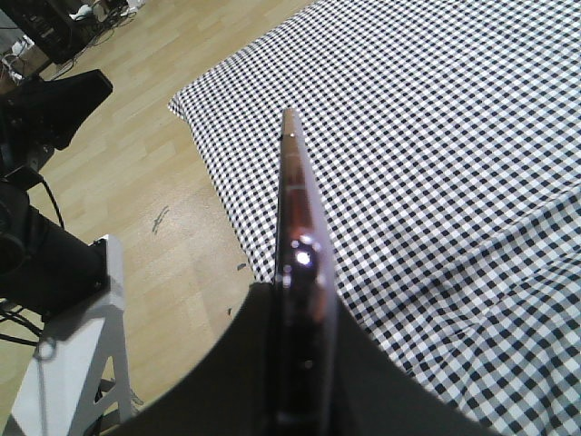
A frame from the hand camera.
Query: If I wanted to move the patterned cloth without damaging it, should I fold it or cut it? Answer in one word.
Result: Fold
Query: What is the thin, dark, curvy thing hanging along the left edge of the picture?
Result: A black cable
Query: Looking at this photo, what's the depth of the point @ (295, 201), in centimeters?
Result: 11.0 cm
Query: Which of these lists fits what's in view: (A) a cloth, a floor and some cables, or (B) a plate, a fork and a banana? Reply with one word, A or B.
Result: A
